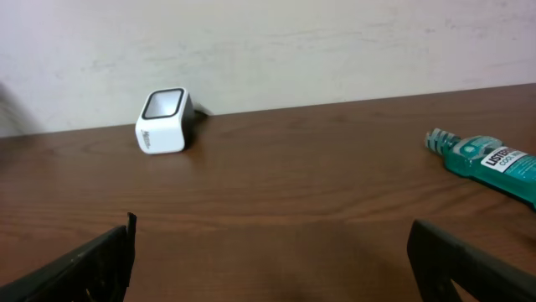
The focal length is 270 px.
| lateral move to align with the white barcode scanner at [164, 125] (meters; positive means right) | -0.18 |
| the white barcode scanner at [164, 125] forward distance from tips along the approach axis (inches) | 15 |
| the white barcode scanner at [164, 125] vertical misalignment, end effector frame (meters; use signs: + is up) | -0.09 |
